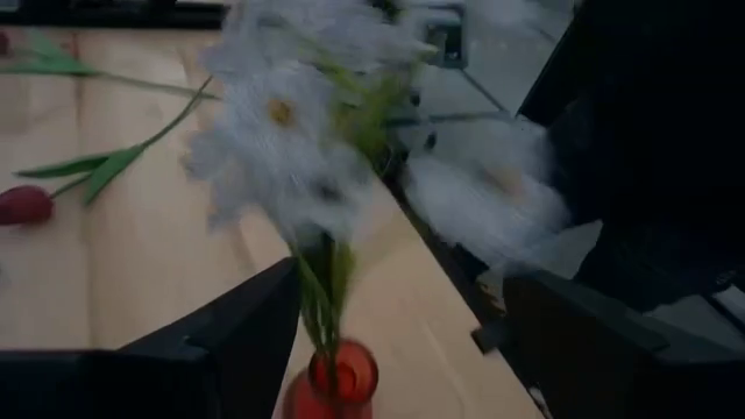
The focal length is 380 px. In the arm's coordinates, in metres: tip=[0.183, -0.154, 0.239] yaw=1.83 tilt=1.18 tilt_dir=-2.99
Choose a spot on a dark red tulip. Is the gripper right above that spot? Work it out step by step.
Dark red tulip: pixel (27, 204)
Going straight down, the gripper lands: below the picture
Error right in the picture: about -0.290 m
Error up in the picture: about 0.193 m
Picture right, in the arm's axes = (cos(yaw), sin(yaw)) = (cos(1.83), sin(1.83)) = (-0.256, 0.967)
Picture up, in the arm's axes = (-sin(yaw), cos(yaw)) = (-0.967, -0.256)
Move = error right * picture right + error up * picture up = -0.290 * (-0.256, 0.967) + 0.193 * (-0.967, -0.256) = (-0.112, -0.330) m
Target = tip + move = (0.183, -0.154) + (-0.112, -0.330) = (0.071, -0.484) m
Distance to move = sqrt((-0.112)^2 + (-0.330)^2) = 0.348 m
Lined up (within 0.02 m)? 0.348 >= 0.02, so no
